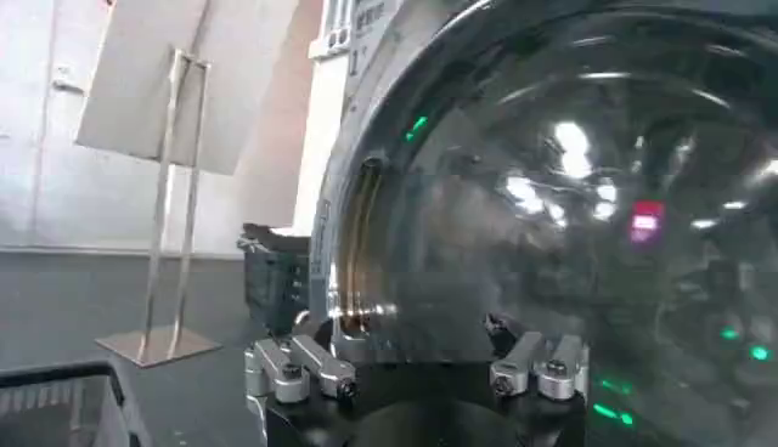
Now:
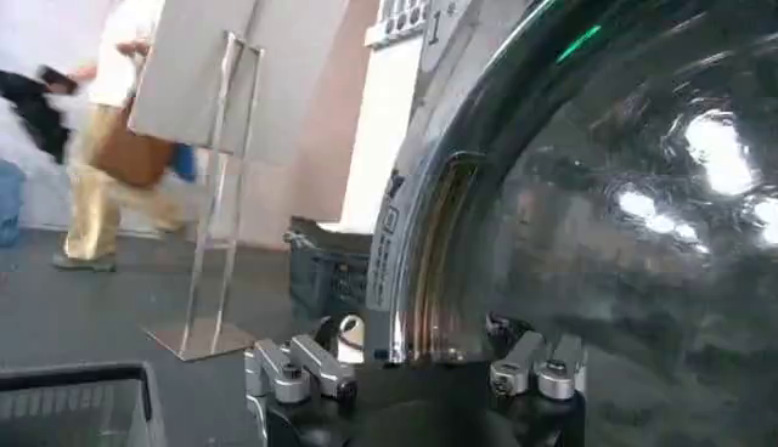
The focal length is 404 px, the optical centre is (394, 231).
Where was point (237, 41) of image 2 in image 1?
[184, 58]
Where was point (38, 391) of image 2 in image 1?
[9, 391]
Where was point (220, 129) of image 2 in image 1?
[170, 141]
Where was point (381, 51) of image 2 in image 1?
[324, 63]
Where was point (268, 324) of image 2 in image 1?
[226, 330]
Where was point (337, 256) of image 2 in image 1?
[290, 259]
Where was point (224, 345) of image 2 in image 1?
[182, 350]
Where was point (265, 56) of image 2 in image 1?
[212, 71]
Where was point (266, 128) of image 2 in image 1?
[216, 139]
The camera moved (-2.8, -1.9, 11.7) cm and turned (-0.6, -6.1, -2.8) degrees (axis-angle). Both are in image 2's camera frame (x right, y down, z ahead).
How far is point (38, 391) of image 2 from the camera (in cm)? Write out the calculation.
In image 1: (9, 391)
Lens distortion: small
Corrected for the turn = (9, 391) rotated by (0.6, 6.1, 2.8) degrees = (79, 356)
Disparity in x = 79 - 38 = 41 px
Pixels from centre = 79 - 394 = -315 px
Depth = (focal length * move right - pixels from centre * move ahead) / disparity = (404 * (-2.8) - (-315) * 11.7) / 41 = (-1131.2 - (-3685.5)) / 41 = 2554.3 / 41 = 62.3 cm
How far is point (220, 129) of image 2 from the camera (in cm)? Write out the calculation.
In image 1: (170, 141)
Lens distortion: small
Corrected for the turn = (170, 141) rotated by (0.6, 6.1, 2.8) degrees = (227, 132)
Disparity in x = 227 - 220 = 7 px, too small to triangulate
Estimated depth ~ 128.9 cm
